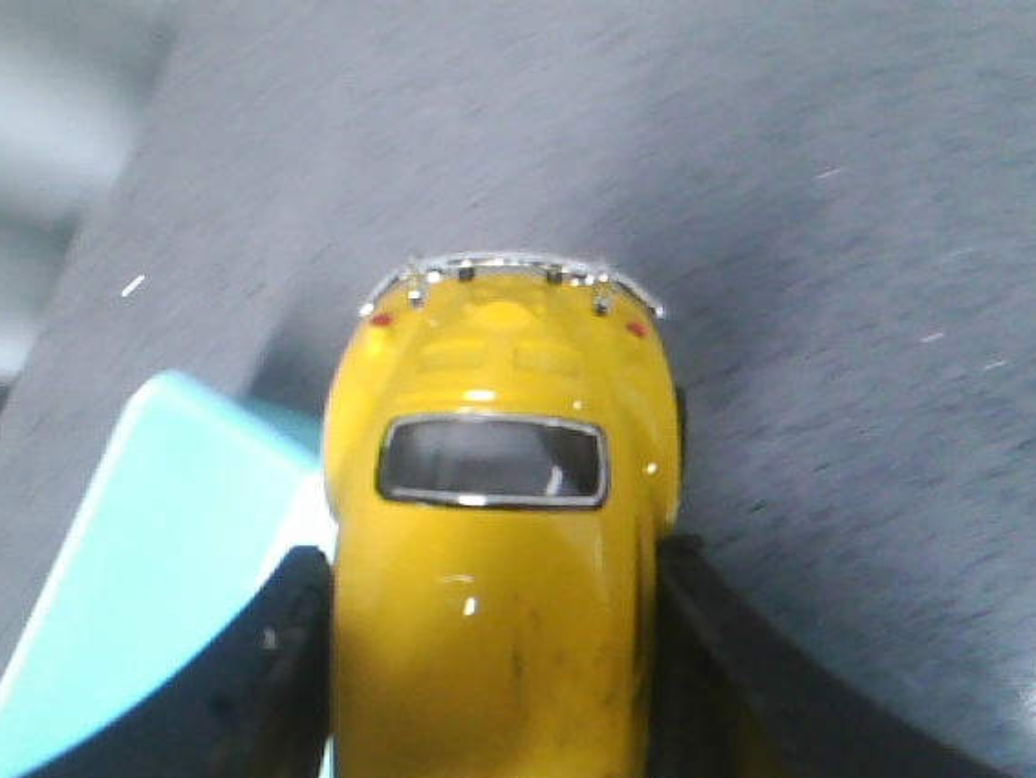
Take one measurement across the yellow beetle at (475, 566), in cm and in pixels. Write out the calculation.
True size ≈ 3.7 cm
Endpoints: (335, 566), (653, 567)
Size in the image = √((653 − 335)² + (567 − 566)²) = 318 px
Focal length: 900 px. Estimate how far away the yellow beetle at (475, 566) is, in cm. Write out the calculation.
Depth = focal length × true size / size in the image = 900 × 3.7 / 318 = 10.5 cm
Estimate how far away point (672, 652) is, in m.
0.098
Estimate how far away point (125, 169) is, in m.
0.444
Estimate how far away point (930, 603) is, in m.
0.283
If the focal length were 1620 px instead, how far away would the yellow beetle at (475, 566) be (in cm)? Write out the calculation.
Depth = focal length × true size / size in the image = 1620 × 3.7 / 318 = 18.8 cm
